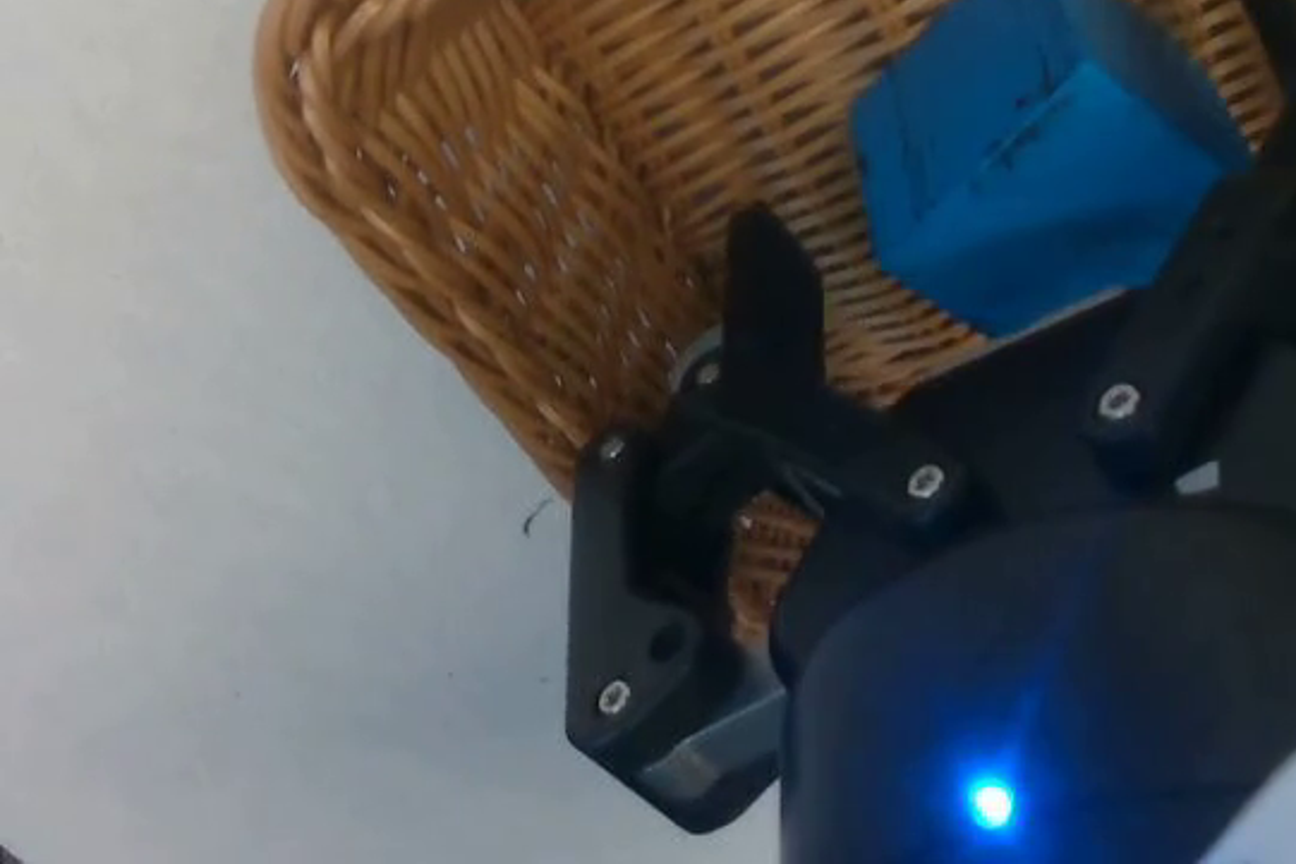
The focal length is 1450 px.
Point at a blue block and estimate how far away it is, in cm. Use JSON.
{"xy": [1043, 159], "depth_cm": 23.2}
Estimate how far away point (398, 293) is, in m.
0.25
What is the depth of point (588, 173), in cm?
28.6
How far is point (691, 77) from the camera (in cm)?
28.0
